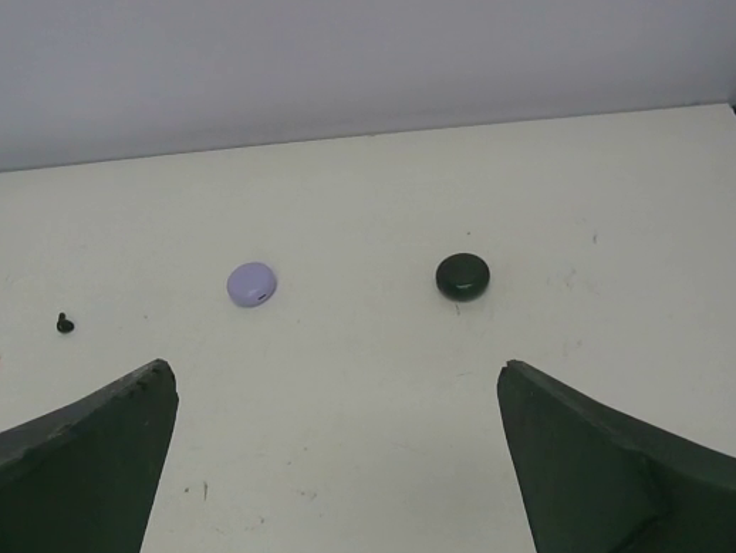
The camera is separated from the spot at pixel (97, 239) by 67.2 cm.
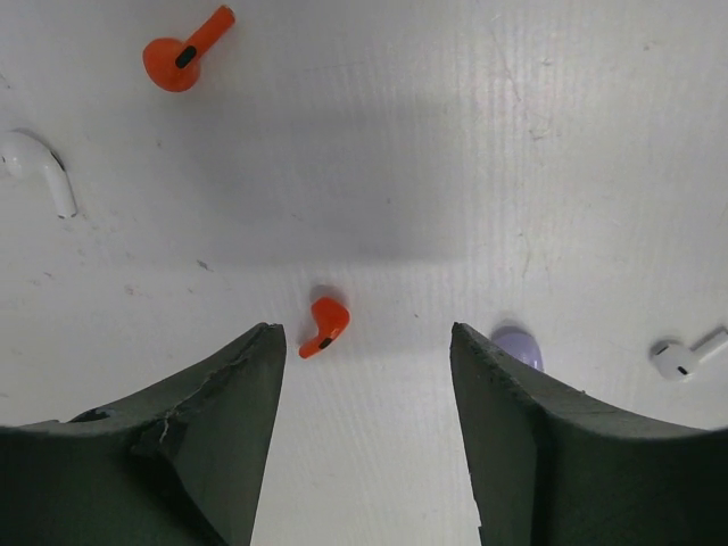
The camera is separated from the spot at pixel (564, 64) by 14.4 cm.
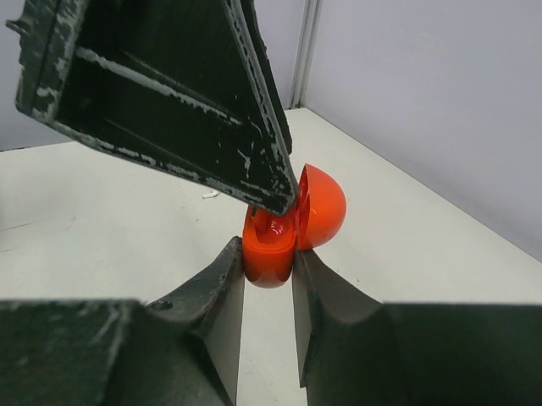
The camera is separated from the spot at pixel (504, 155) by 52.5 cm.
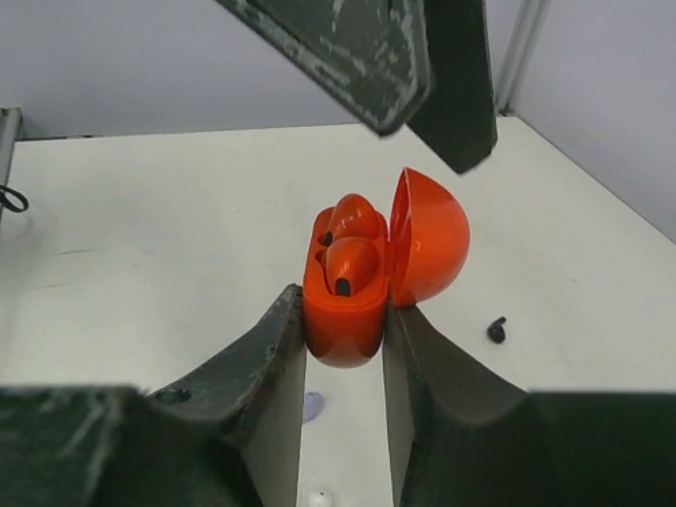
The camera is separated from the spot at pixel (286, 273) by 49.1 cm.
